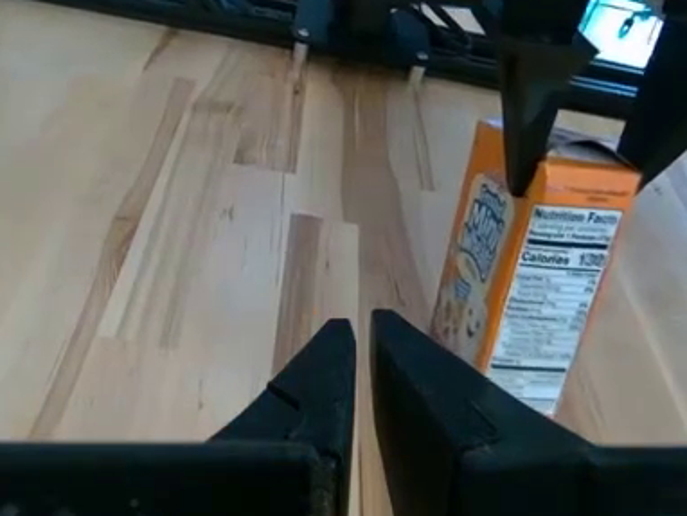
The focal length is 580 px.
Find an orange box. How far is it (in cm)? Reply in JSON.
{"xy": [533, 241], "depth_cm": 22.0}
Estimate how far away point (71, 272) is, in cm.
31.1
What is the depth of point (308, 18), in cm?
52.4
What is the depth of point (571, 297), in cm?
23.1
